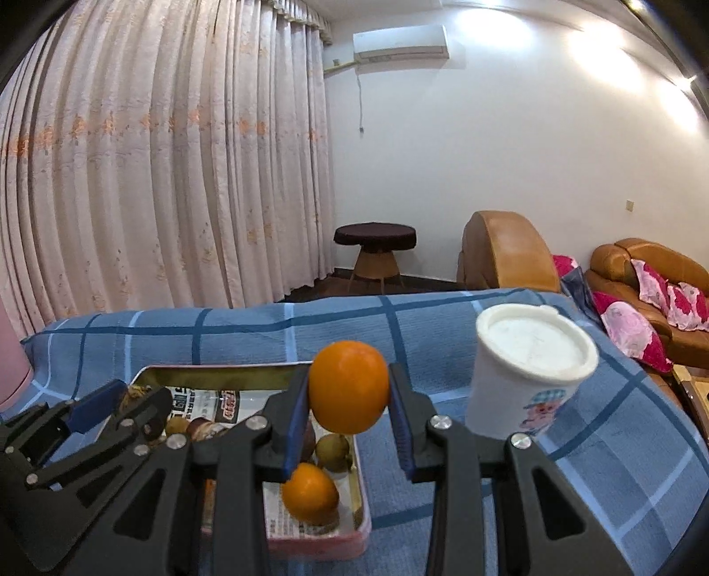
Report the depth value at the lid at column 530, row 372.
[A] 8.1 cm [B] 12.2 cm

B

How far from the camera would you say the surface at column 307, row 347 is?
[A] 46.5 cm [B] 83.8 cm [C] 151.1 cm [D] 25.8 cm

D

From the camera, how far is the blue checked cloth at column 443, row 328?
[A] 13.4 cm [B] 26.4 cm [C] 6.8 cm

B

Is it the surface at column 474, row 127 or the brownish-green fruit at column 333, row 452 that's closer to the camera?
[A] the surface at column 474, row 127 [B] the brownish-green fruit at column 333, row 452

B

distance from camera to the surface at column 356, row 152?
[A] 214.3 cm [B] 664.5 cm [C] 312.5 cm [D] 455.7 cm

A

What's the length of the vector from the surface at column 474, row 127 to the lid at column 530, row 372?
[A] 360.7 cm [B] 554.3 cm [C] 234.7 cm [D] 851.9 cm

C

